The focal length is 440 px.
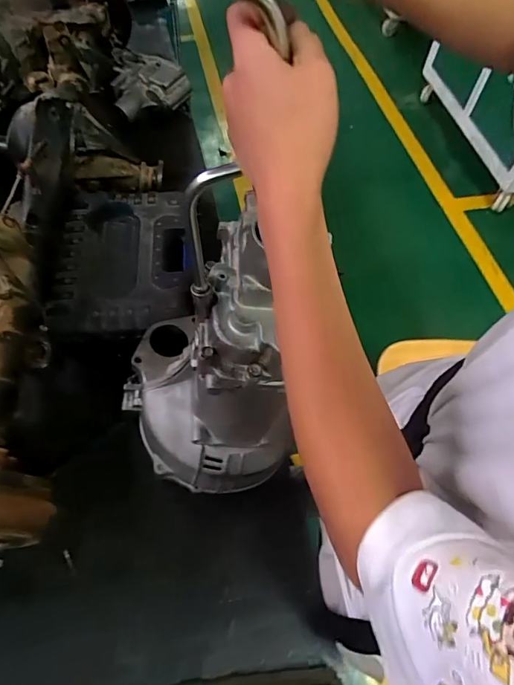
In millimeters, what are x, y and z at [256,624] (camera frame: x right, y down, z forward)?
(-4, 398, 640)

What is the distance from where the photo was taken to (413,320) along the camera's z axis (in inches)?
84.03

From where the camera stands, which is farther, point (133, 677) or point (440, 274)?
point (440, 274)

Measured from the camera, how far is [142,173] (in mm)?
989

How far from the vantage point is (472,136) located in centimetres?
211.4

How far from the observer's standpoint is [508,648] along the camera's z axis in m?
0.185

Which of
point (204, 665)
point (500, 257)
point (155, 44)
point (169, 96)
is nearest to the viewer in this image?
point (204, 665)

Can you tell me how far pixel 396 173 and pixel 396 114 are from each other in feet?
0.886

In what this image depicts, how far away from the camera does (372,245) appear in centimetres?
212.9

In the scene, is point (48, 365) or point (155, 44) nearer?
point (48, 365)

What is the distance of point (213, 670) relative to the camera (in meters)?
0.596

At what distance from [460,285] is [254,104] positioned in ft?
6.913

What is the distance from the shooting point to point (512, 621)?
190 millimetres

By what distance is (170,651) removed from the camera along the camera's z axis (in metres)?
0.632

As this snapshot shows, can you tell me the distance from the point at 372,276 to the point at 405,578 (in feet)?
6.579

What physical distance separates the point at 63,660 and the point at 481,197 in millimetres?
2249

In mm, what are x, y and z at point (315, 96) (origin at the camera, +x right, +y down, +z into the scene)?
(35, -152, 266)

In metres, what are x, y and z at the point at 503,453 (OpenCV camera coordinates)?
(0.149, 0.067, 0.281)

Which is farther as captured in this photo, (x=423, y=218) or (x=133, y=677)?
(x=423, y=218)

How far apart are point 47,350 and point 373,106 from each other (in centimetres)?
186.6

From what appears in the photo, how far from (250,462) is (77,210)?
0.671 m

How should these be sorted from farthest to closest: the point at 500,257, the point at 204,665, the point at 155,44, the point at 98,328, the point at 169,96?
1. the point at 500,257
2. the point at 155,44
3. the point at 169,96
4. the point at 98,328
5. the point at 204,665

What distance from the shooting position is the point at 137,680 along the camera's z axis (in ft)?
1.999
